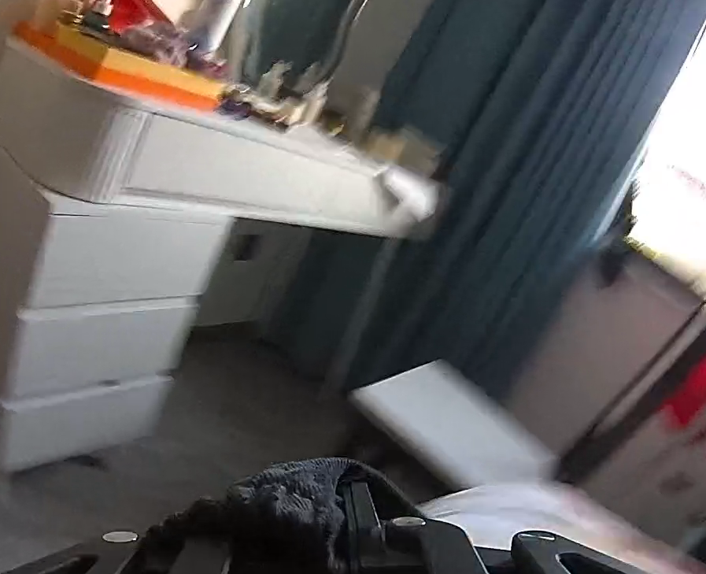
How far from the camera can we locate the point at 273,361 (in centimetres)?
202.0

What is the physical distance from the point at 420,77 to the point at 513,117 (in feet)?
1.140

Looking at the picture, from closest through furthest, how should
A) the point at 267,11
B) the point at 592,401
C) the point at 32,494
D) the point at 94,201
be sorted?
1. the point at 94,201
2. the point at 32,494
3. the point at 267,11
4. the point at 592,401

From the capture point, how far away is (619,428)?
89.2cm

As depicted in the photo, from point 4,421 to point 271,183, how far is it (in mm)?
662

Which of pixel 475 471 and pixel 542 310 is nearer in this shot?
pixel 475 471

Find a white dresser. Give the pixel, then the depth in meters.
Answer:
(102, 295), 0.934 meters

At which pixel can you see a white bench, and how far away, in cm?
(447, 427), 124.3 cm

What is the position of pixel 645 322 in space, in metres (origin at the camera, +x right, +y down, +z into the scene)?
(0.876, 0.086, 1.628)

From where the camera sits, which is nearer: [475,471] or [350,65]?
[475,471]

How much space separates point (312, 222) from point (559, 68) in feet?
3.090

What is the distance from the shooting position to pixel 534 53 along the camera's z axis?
1680mm

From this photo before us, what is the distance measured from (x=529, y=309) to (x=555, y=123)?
56.4cm

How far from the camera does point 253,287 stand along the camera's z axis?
6.440 feet

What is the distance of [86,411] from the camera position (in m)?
1.044

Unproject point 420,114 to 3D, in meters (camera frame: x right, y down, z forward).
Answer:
(0.220, -0.563, 1.869)

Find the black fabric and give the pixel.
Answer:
(283, 500)

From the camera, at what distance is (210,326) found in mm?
1920

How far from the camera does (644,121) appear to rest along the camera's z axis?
151.9 cm

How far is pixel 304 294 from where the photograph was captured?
1982 mm
